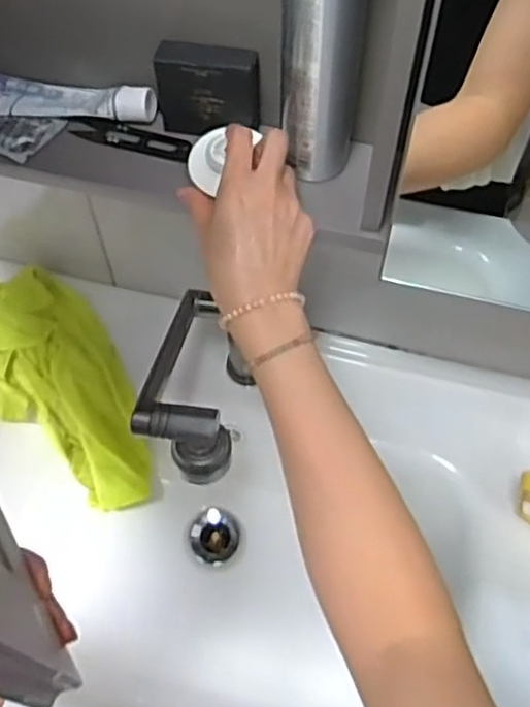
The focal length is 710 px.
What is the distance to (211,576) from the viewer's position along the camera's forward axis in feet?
2.94

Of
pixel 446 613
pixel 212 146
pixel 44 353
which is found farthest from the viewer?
pixel 44 353

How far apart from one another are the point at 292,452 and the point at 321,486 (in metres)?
0.03

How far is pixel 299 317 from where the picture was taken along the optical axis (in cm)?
46.6

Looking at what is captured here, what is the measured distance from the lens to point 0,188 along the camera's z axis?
959 millimetres

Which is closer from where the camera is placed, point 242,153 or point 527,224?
point 242,153

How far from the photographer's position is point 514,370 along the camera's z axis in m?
0.86

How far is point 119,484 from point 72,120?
459 millimetres

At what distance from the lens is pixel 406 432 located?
944mm

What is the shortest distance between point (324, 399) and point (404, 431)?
51.5 cm

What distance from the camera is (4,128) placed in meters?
0.56

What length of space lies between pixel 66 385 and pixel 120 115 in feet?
1.26

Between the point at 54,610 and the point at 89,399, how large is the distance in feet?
1.47

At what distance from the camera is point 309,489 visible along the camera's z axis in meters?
0.45

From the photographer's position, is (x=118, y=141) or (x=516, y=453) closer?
(x=118, y=141)

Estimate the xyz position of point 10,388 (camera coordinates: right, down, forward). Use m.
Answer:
(-0.289, 0.034, 0.830)

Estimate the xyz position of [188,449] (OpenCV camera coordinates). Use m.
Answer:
(-0.062, 0.072, 0.594)

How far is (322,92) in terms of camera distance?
1.534ft

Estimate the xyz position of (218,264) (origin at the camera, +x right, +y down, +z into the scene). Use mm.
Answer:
(-32, -62, 474)

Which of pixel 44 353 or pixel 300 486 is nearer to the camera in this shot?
pixel 300 486

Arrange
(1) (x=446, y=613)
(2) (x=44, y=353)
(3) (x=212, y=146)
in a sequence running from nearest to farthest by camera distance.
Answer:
(1) (x=446, y=613) → (3) (x=212, y=146) → (2) (x=44, y=353)

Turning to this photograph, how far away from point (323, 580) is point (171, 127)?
0.35 m

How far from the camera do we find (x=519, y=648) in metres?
0.73
